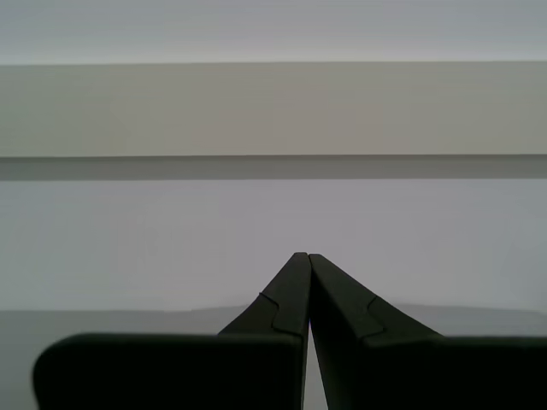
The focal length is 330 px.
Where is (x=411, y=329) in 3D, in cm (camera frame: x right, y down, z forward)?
(2.4, 2.2, 5.9)

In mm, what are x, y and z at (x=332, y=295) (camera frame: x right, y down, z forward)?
(12, 20, 74)

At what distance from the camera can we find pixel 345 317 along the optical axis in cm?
6.5

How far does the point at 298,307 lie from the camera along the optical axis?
2.68 inches

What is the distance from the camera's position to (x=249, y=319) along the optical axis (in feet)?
0.21

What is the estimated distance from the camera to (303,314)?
0.07 m

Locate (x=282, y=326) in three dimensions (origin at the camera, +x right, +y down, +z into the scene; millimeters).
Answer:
(1, 22, 60)

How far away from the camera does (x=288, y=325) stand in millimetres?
60

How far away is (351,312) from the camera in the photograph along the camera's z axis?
0.07 metres

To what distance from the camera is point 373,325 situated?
0.198 ft

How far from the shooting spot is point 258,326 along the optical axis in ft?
0.20

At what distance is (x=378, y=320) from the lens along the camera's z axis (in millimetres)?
62
